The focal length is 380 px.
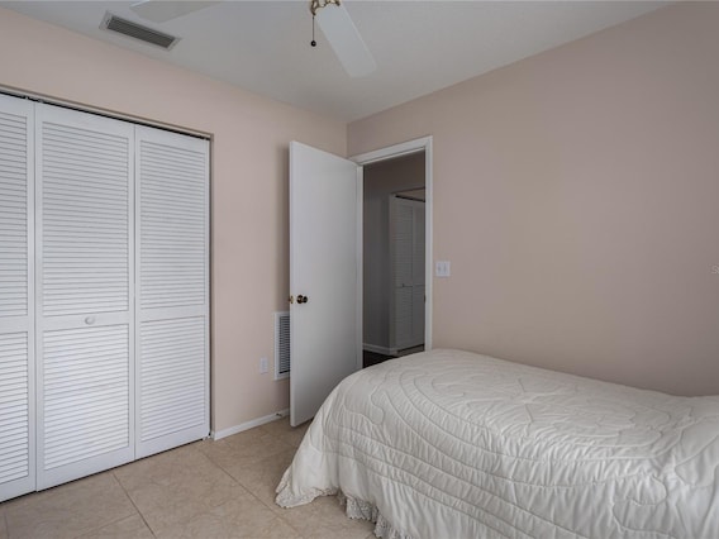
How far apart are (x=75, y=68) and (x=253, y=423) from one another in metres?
2.42

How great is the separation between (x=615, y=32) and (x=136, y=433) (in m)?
3.42

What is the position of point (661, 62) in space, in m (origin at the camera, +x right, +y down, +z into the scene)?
(1.43, -0.98, 1.85)

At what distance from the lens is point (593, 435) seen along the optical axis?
125 cm

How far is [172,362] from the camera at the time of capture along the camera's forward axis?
2401mm

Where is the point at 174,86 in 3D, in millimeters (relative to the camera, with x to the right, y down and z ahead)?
(-1152, -1133, 2343)

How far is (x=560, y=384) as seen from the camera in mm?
1751

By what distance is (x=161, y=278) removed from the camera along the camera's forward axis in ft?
7.70

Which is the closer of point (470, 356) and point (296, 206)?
point (470, 356)

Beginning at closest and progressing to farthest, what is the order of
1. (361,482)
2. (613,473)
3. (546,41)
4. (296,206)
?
(613,473)
(361,482)
(546,41)
(296,206)

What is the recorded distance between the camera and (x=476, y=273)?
2.51 metres

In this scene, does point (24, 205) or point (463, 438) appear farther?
point (24, 205)

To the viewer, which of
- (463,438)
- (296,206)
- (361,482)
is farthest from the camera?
(296,206)

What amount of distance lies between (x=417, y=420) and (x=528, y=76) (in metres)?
2.04

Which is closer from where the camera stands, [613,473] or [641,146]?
[613,473]

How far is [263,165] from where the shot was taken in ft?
9.16

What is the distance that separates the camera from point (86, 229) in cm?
206

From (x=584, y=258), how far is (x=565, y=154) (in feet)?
1.91

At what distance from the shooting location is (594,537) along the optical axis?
3.52 ft

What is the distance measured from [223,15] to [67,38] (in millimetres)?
864

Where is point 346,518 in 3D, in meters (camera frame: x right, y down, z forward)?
(-0.06, 1.14, 1.75)

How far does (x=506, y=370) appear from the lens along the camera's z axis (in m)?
1.98

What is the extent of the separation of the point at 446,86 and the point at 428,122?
0.25 meters
